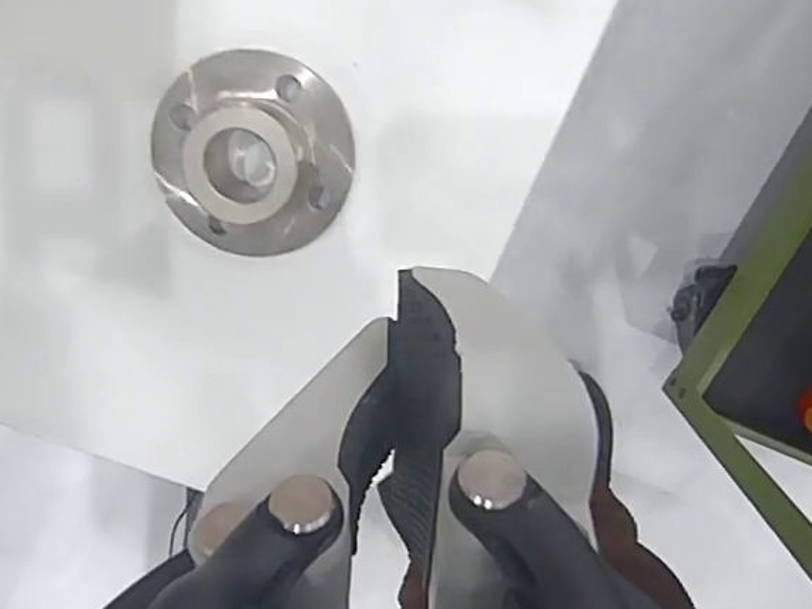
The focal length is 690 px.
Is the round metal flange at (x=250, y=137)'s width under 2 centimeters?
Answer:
No
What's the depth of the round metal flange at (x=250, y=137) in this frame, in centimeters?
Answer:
17.8 centimeters from the camera.
